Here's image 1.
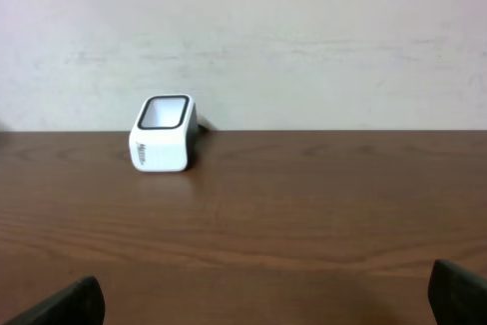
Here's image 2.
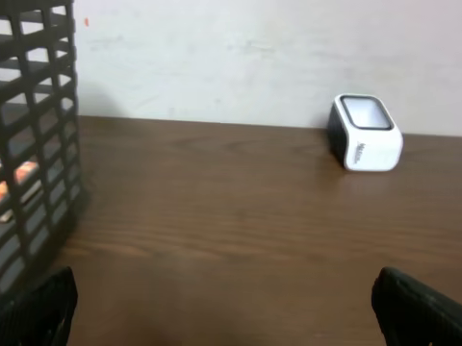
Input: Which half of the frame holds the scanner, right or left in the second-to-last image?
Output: Left.
